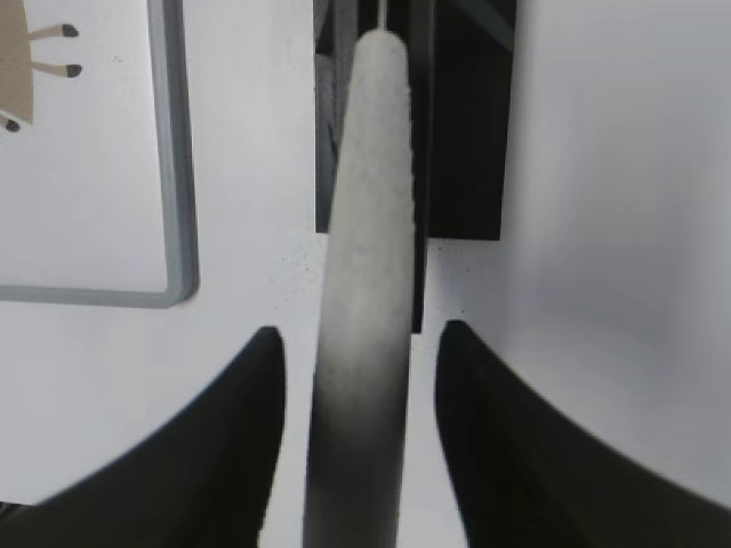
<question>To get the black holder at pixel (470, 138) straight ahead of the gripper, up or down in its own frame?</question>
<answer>up</answer>
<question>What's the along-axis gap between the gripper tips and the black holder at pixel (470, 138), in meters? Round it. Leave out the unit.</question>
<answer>0.12</answer>
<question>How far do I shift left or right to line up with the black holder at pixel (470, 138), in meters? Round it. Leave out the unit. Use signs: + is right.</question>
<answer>0.05</answer>
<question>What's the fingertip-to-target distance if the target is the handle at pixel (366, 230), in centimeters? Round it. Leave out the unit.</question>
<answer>4</answer>
